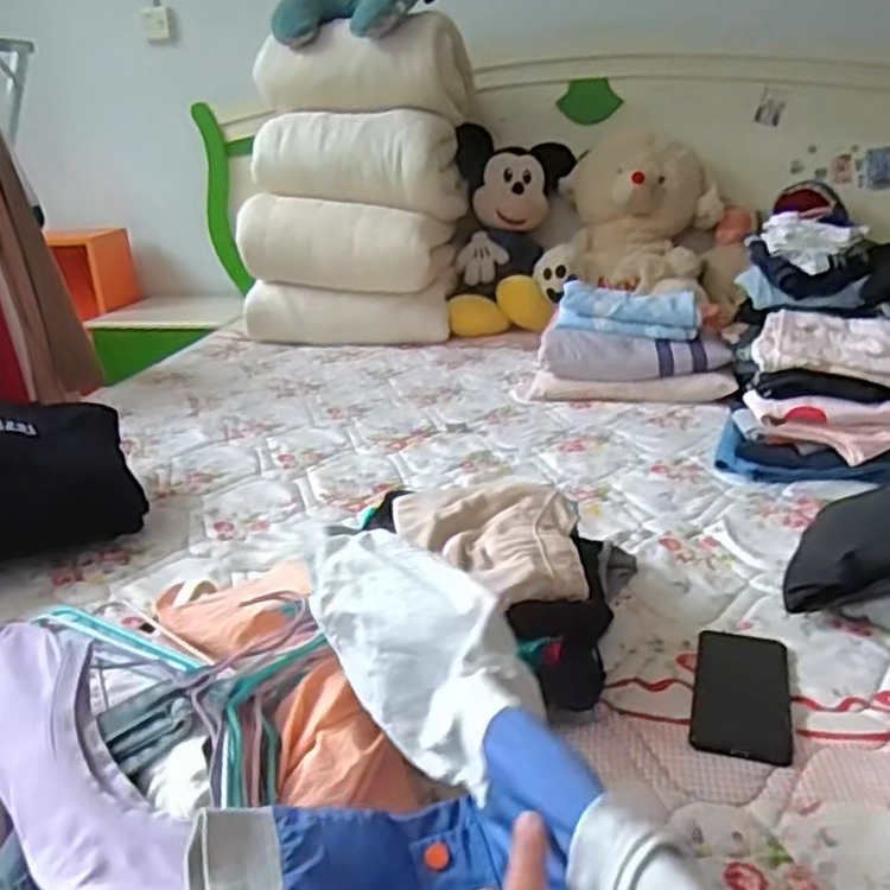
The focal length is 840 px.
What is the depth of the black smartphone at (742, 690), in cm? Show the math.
Edges: (741, 634), (742, 759)
True size across the line of sight ≈ 11.0 cm
Size in the image = √((742 - 741)² + (759 - 634)²) = 125 px
Depth = focal length × true size / size in the image = 840 × 11.0 / 125 = 73.9 cm
